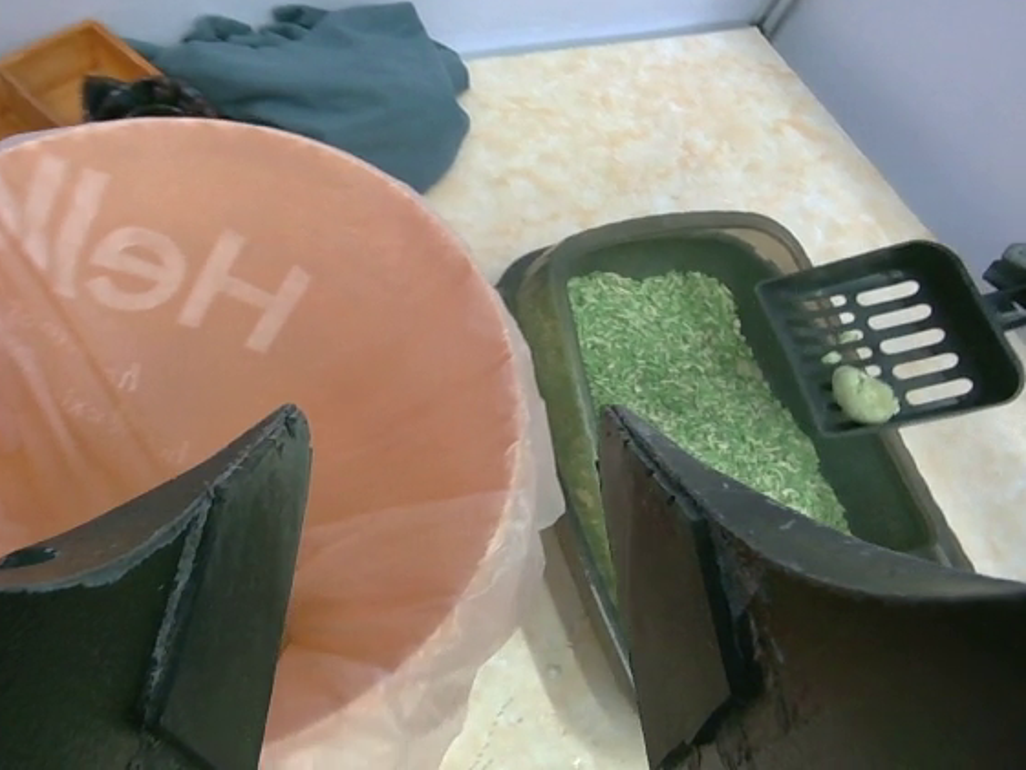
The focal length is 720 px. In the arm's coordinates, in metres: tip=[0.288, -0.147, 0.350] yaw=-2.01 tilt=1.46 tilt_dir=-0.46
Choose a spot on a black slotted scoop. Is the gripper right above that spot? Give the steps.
Black slotted scoop: pixel (902, 313)
Spot straight below the gripper: (390, 576)
Gap right in the picture: about 0.291 m
Gap up in the picture: about 0.171 m
Picture right, in the arm's axes = (cos(yaw), sin(yaw)) = (cos(-2.01), sin(-2.01)) = (-0.425, -0.905)
Picture up, in the arm's axes = (-sin(yaw), cos(yaw)) = (0.905, -0.425)
Move = gap right * picture right + gap up * picture up = 0.291 * (-0.425, -0.905) + 0.171 * (0.905, -0.425) = (0.031, -0.336) m
New position = tip + move = (0.288, -0.147) + (0.031, -0.336) = (0.319, -0.483) m
Length of the move = sqrt(0.031^2 + (-0.336)^2) = 0.337 m
Lined up (within 0.02 m)? 0.337 >= 0.02, so no
